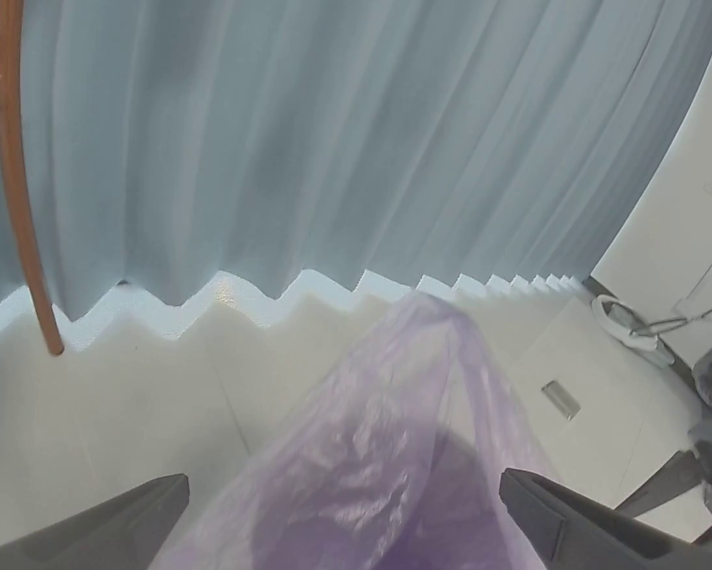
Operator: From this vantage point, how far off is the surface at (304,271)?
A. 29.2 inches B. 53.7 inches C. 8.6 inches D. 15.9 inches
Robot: A. 29.2 inches
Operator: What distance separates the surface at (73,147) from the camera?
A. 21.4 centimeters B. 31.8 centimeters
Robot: B. 31.8 centimeters
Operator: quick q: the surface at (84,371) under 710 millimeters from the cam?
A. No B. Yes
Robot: B. Yes
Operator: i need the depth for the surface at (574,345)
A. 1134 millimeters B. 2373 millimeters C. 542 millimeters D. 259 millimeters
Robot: A. 1134 millimeters
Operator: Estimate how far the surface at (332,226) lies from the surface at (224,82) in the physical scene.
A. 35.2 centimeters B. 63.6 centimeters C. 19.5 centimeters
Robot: A. 35.2 centimeters
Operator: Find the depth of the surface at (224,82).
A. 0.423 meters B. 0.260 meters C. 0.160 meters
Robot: A. 0.423 meters
